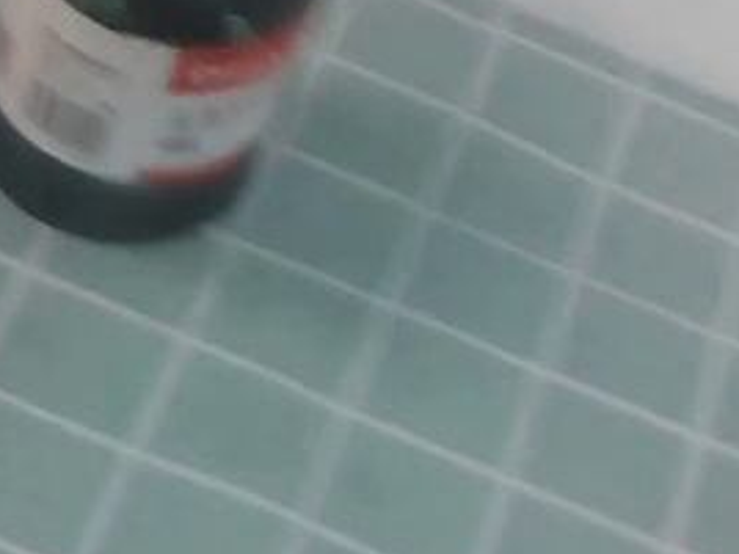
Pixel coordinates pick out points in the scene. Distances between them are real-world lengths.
How far are the spot at <103, 549> and the spot at <608, 436> from each other?
Answer:
It's about 171 mm.
How far are the spot at <128, 500> and the spot at <390, 544> from each other?
Answer:
It's about 76 mm.
How far are the spot at <219, 265> and the spot at <500, 186> from each other?
Answer:
It's about 111 mm.
How far off is the spot at <390, 544> from whoever took this picture?
Answer:
Around 464 mm.
What's the depth to the spot at <219, 265>?
Answer:
The spot at <219, 265> sits about 507 mm away.
Which one is less deep in the scene, the spot at <103, 549> or the spot at <500, 186>?
Answer:
The spot at <103, 549>, by the look of it.
